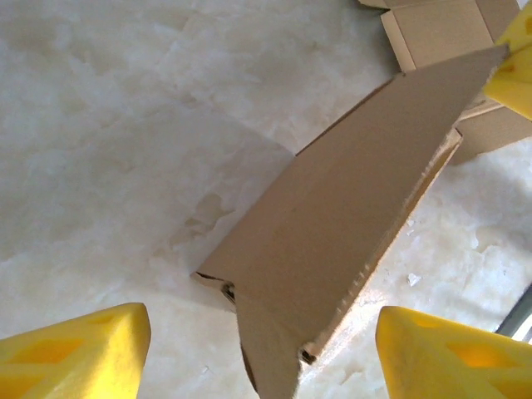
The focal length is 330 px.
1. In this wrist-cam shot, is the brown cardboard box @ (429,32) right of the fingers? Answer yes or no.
yes
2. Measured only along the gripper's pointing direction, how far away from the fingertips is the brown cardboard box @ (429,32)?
Still 37.9 cm.
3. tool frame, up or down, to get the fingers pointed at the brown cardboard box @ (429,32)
Move the gripper up.
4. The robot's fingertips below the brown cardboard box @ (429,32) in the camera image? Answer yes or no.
Yes.
